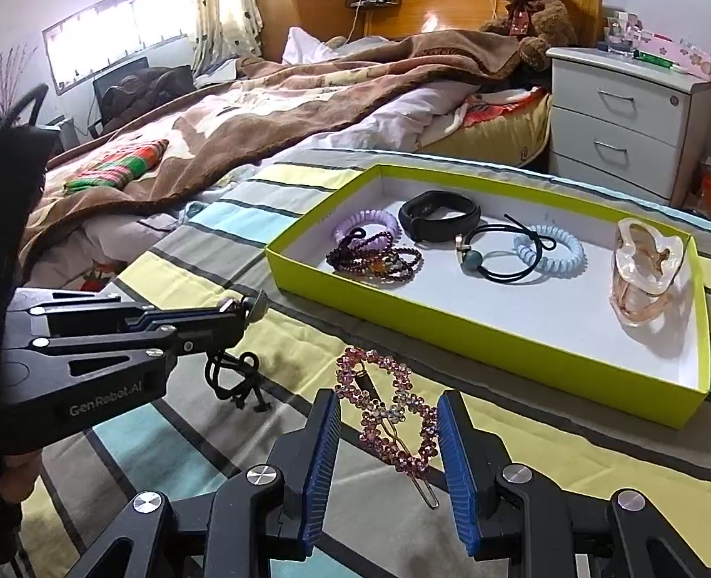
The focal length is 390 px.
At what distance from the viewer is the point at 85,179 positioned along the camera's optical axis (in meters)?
0.724

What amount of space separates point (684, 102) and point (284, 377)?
951mm

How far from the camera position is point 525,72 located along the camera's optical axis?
3.064ft

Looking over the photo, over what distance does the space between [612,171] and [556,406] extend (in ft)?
3.051

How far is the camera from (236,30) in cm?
220.4

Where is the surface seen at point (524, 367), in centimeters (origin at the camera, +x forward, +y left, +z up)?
(17.7, -8.4, -3.9)

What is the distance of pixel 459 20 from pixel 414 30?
32.7 centimetres

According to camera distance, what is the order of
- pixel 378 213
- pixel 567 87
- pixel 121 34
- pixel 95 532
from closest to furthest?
pixel 95 532, pixel 378 213, pixel 567 87, pixel 121 34

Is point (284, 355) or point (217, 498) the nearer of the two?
point (217, 498)

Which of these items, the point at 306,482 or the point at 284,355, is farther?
the point at 284,355

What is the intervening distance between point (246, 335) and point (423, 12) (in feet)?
6.441

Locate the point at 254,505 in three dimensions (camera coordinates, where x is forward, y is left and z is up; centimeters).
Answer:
(6.8, 2.1, -4.4)

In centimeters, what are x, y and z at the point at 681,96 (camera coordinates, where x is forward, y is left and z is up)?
(53.4, -70.2, 44.1)

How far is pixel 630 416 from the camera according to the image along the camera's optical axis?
5.92 inches

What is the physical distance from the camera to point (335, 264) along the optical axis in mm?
272

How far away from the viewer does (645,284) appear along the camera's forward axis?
0.169 metres

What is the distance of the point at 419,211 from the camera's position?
302mm

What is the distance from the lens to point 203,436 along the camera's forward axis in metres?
0.191

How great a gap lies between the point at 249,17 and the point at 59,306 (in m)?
2.843

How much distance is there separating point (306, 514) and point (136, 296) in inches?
12.05

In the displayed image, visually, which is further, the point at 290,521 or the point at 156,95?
the point at 156,95

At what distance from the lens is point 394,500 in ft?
0.493

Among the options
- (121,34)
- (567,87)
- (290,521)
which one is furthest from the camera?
(121,34)
